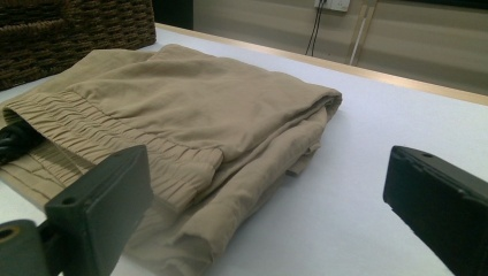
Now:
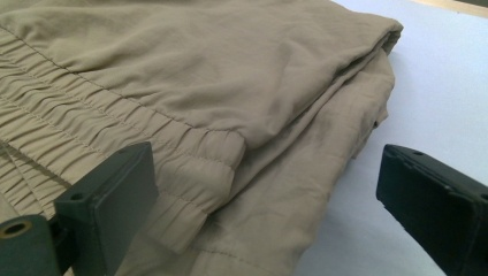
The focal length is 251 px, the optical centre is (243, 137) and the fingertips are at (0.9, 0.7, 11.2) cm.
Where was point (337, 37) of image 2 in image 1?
[291, 99]
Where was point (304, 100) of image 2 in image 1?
[261, 134]
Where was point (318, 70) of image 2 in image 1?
[271, 117]
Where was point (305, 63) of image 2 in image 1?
[267, 115]
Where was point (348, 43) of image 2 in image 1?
[297, 102]
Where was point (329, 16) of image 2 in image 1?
[289, 86]
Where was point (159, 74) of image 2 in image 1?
[170, 120]
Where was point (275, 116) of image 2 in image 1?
[243, 142]
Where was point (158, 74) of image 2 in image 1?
[169, 120]
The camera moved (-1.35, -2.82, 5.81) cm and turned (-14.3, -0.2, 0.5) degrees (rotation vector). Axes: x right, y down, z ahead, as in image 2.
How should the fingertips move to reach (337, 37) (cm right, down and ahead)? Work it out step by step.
Same point in image 1: (291, 99)
Lens distortion: small
Corrected for the turn = (291, 99) rotated by (14.3, 0.2, -0.5) degrees = (295, 30)
Shift in x = 295 - 337 = -42 px
Pixels from centre = 295 - 243 = 52 px
Depth = (focal length * move right - pixels from centre * move ahead) / shift = (251 * (-1.35) - 52 * 5.81) / (-42) = (-338.85 - 302.12) / (-42) = -640.97 / (-42) = 15.3 cm
Right of the camera = (x - centre x) * depth / focal length = (337 - 243) * 15.3 / 251 = 5.7 cm
Down from the camera = (y - centre y) * depth / focal length = (37 - 137) * 15.3 / 251 = -6.1 cm
Offset = (right, down, depth) - fingertips = (5.7, -6.1, 15.3) - (0.9, 0.7, 11.2) = (4.8, -6.8, 4.1) cm
Between the fingers? no
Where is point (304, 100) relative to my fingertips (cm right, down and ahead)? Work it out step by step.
Same point in image 1: (261, 134)
Lens distortion: small
Corrected for the turn = (261, 134) rotated by (14.3, 0.2, -0.5) degrees = (262, 70)
Shift in x = 262 - 304 = -42 px
Pixels from centre = 262 - 243 = 19 px
Depth = (focal length * move right - pixels from centre * move ahead) / shift = (251 * (-1.35) - 19 * 5.81) / (-42) = (-338.85 - 110.39) / (-42) = -449.24 / (-42) = 10.7 cm
Right of the camera = (x - centre x) * depth / focal length = (304 - 243) * 10.7 / 251 = 2.6 cm
Down from the camera = (y - centre y) * depth / focal length = (100 - 137) * 10.7 / 251 = -1.6 cm
Offset = (right, down, depth) - fingertips = (2.6, -1.6, 10.7) - (0.9, 0.7, 11.2) = (1.7, -2.3, -0.5) cm
Between the fingers? no
